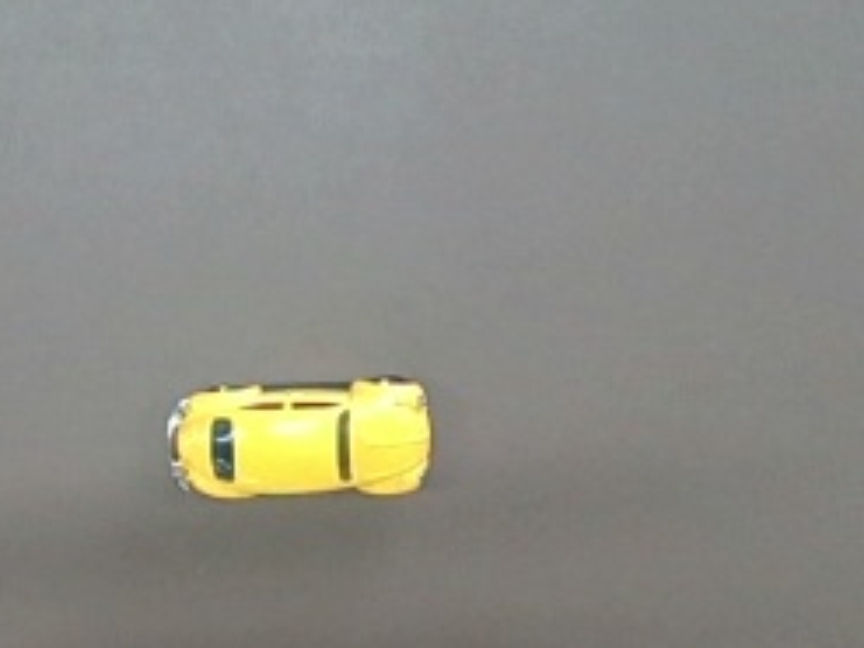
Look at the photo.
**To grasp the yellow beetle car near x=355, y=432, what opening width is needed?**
It measures about 4.4 centimeters.

